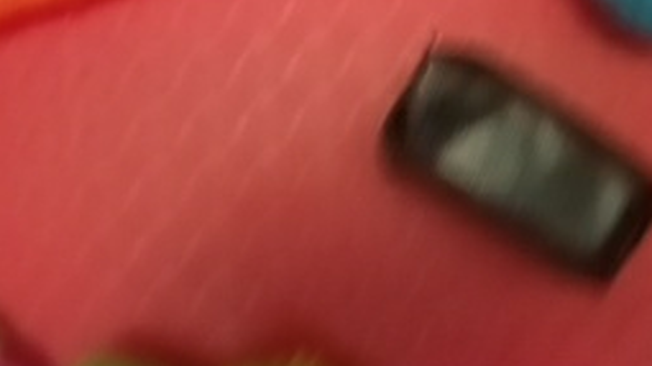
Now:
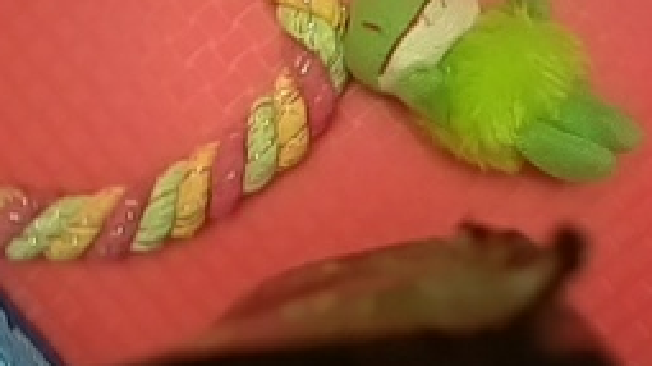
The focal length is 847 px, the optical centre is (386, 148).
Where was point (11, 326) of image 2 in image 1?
out of view
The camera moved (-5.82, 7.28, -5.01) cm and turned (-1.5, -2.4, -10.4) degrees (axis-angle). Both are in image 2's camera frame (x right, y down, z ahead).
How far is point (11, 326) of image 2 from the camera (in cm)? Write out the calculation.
In image 1: out of view, so can't triangulate
Depth by eye ≈ 22.5 cm
